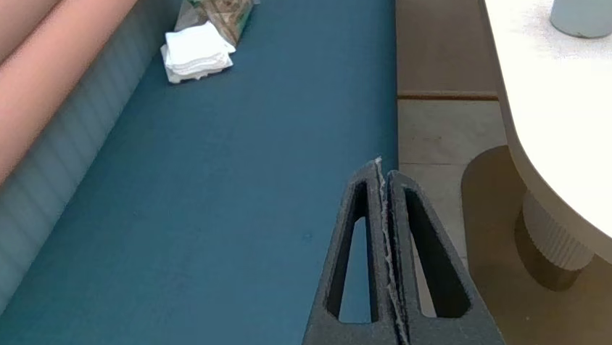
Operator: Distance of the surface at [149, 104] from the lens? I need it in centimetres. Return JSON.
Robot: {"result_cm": 83.3}
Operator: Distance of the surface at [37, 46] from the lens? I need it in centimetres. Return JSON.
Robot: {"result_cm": 63.5}
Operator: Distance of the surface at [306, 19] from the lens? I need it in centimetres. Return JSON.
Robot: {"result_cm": 99.2}
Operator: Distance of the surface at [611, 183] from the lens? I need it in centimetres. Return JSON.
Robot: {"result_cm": 30.0}
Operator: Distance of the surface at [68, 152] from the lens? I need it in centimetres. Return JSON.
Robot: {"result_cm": 71.5}
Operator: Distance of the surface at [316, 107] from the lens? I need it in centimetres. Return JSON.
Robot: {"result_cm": 79.4}
